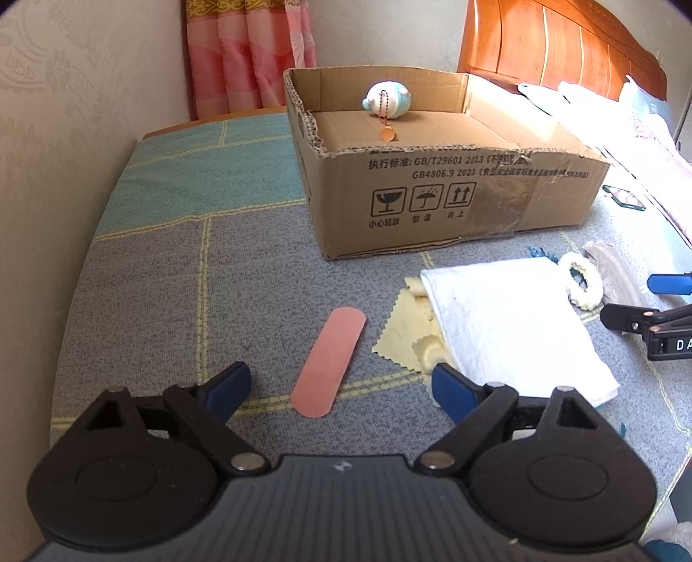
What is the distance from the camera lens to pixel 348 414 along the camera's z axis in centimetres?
14.5

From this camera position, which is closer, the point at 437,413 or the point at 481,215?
the point at 437,413

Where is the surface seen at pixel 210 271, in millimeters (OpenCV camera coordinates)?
(-85, -12, 196)

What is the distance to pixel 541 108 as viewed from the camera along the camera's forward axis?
88.8 cm

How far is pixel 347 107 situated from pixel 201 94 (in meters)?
0.490

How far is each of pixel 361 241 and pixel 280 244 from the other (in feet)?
0.183

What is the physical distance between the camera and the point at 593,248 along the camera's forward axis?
0.708 feet

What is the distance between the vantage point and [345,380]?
15.6 cm

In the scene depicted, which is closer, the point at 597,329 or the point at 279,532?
the point at 279,532

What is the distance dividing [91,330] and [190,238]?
0.098 metres

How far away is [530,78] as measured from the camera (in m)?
0.909

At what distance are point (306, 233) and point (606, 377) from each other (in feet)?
0.686

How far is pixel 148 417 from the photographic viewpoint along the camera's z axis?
0.077m

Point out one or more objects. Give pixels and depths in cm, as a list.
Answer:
- small blue-white plush keychain (386, 100): 30.0 cm
- cardboard box (454, 203): 18.8 cm
- pink curtain (251, 56): 58.8 cm
- white folded towel (515, 320): 15.9 cm
- pink strip (330, 361): 16.1 cm
- yellow cloth (405, 337): 17.0 cm

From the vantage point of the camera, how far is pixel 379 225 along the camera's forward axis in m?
0.188

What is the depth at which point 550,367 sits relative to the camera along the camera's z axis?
14.1cm

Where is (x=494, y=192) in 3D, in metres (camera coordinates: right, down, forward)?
(0.100, -0.063, 0.187)

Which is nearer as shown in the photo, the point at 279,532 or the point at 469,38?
the point at 279,532
